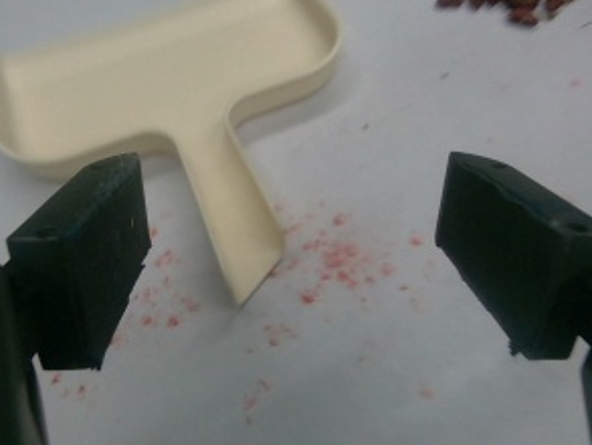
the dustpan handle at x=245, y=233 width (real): 2.8 cm
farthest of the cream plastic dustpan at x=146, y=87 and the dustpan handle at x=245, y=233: the cream plastic dustpan
